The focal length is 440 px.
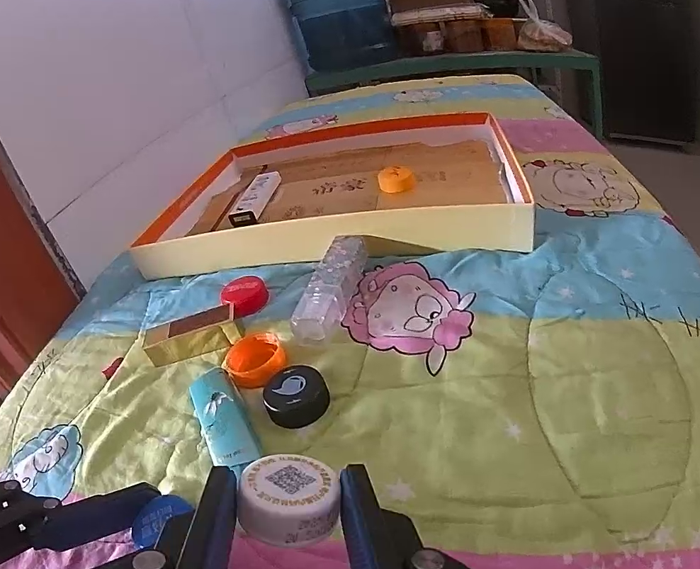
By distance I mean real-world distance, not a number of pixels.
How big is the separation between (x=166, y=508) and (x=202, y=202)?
342 mm

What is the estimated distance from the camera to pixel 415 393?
190 millimetres

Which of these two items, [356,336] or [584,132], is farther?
[584,132]

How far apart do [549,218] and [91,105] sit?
447mm

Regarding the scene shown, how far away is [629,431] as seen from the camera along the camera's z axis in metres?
0.150

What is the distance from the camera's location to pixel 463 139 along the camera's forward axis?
0.438m

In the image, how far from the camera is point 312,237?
287 mm

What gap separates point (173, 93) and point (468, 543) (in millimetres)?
610

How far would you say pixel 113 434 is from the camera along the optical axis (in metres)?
0.201

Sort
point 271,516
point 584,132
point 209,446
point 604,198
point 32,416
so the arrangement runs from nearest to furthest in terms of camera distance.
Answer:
point 271,516 → point 209,446 → point 32,416 → point 604,198 → point 584,132

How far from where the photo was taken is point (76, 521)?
128mm

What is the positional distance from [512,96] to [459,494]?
2.117ft

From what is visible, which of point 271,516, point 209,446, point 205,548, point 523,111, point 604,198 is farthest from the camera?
point 523,111

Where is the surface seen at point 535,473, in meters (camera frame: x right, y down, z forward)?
(0.074, 0.069, 0.146)

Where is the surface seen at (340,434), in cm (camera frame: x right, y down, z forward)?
(-0.3, 6.4, 17.9)

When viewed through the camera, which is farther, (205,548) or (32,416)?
(32,416)

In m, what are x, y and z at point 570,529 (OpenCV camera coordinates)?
(0.083, 0.082, 0.123)

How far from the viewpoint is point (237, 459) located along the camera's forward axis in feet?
0.540

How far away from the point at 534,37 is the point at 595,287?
108.8cm

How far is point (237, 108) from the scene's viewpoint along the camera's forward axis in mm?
716

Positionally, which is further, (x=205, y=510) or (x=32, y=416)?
(x=32, y=416)

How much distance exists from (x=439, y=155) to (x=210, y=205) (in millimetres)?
235

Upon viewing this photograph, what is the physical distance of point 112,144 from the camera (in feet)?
1.354
